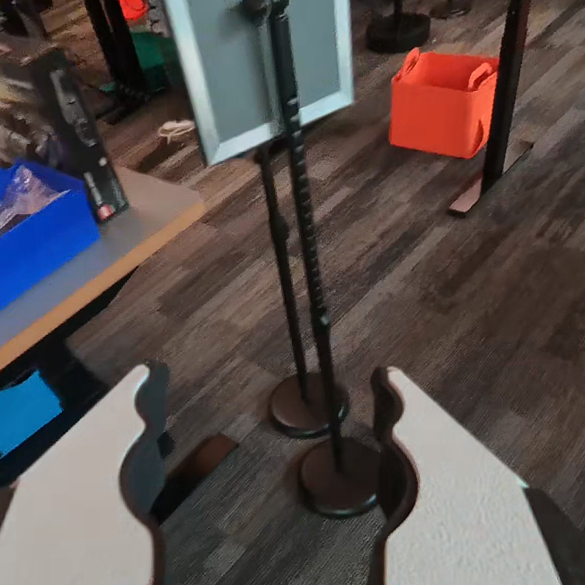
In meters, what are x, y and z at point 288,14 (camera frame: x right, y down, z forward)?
(-0.009, -0.305, 0.724)

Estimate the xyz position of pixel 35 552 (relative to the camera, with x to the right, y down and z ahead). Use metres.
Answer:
(-0.039, 0.039, 0.070)

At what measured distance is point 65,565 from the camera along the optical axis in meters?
0.07

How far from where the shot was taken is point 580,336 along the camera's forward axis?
5.369ft

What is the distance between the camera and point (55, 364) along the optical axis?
3.119 ft

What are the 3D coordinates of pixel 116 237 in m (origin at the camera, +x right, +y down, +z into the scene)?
(-0.318, -0.081, 0.983)

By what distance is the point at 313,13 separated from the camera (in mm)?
773

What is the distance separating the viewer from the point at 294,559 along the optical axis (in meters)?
1.20

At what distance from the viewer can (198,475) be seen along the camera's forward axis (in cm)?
142.5

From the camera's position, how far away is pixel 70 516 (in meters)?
0.08

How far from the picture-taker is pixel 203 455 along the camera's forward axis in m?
1.48

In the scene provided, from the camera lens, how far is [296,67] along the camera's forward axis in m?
0.79
